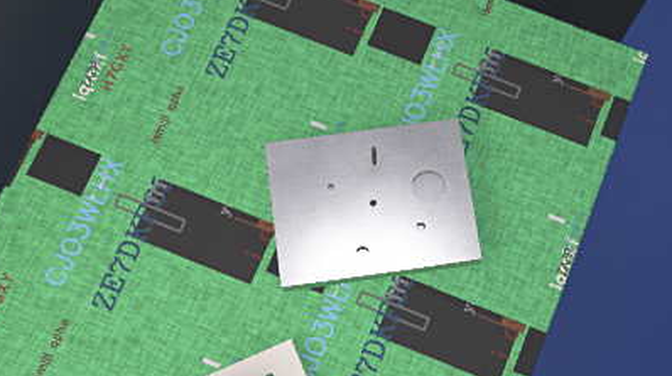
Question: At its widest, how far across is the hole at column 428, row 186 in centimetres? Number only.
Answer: 3.5

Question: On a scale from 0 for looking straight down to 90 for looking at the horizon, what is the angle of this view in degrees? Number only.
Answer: 16

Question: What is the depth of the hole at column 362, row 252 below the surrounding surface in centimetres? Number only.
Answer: 2.0

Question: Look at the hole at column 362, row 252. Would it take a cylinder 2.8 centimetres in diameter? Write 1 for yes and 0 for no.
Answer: 0

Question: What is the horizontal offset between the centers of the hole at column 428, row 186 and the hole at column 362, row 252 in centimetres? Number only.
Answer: 9.6

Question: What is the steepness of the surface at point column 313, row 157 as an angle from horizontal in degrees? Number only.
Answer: 0

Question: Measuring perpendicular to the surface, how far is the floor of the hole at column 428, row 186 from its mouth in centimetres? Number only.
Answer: 1.1

